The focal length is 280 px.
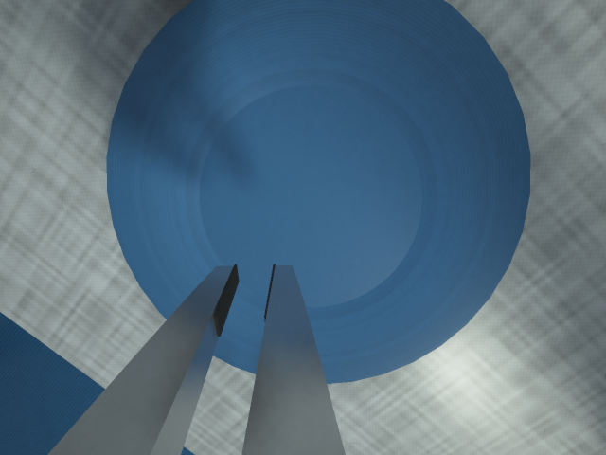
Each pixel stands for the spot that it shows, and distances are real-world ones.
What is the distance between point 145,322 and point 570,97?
26.5cm

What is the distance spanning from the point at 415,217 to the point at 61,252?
0.213m

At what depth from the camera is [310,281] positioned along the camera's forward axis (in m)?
0.159

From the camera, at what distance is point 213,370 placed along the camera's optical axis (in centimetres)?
18.5

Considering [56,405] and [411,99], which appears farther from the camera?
[56,405]

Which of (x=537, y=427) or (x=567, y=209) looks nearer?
(x=567, y=209)

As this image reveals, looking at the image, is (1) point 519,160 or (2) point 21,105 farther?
(2) point 21,105

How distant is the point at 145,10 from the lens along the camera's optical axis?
0.443 ft

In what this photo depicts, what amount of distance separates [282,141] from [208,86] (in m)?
0.043

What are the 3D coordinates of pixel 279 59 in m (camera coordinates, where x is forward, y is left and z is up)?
(0.128, 0.011, 0.078)

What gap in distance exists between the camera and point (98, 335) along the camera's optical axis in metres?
0.186

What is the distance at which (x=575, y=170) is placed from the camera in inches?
5.42

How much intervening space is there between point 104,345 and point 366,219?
19.3 cm

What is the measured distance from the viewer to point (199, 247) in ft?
0.515

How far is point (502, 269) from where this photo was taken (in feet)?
0.454

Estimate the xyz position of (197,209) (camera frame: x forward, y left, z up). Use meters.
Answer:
(0.153, 0.059, 0.010)

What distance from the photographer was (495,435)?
18.1cm
